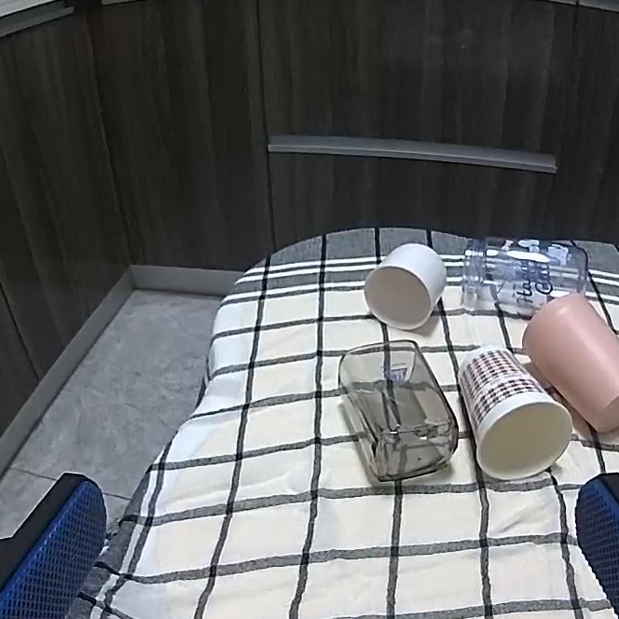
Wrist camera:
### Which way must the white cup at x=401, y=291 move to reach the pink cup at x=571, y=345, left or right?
right

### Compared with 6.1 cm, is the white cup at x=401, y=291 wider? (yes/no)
Yes

